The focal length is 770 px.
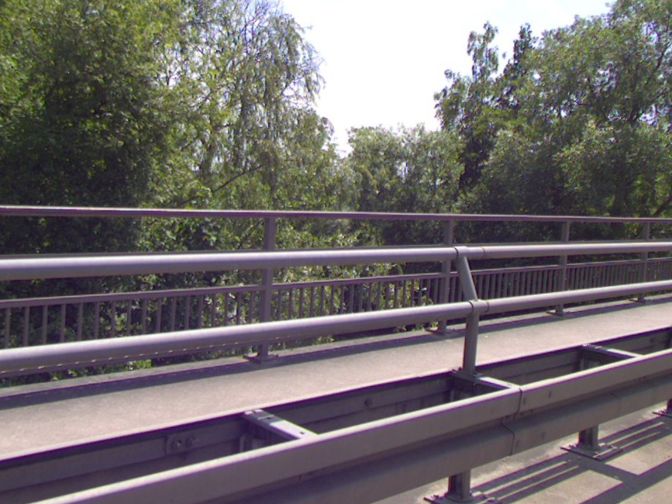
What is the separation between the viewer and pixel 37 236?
34.3ft

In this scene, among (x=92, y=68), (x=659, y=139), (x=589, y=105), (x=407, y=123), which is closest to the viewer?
(x=92, y=68)

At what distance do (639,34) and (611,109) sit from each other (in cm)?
525

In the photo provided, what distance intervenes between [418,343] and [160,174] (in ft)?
126

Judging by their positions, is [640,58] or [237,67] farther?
[640,58]

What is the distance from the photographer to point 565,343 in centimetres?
793

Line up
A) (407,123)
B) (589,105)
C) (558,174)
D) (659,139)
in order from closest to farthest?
(659,139) → (558,174) → (407,123) → (589,105)

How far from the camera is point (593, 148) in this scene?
33.5 meters

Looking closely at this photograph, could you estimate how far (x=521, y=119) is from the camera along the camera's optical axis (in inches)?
1654

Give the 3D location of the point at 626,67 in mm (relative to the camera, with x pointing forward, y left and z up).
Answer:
(38560, -14041, 8658)

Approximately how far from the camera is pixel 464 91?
4823cm

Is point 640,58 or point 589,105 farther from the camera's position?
point 589,105

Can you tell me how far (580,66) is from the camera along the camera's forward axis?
122 feet

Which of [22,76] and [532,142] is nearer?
[22,76]

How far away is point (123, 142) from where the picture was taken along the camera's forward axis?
33.7 ft

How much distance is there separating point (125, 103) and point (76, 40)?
1.15 meters

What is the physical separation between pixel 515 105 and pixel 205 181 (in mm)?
35705

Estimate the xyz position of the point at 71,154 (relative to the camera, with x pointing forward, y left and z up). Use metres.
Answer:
(10.10, 3.59, 1.26)

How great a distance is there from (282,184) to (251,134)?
110 cm

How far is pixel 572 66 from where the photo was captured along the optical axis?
37796 mm

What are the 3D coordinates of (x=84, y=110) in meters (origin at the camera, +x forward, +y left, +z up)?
(9.79, 3.32, 1.78)

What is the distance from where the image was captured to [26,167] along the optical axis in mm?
9814

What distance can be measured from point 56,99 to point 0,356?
3.31m
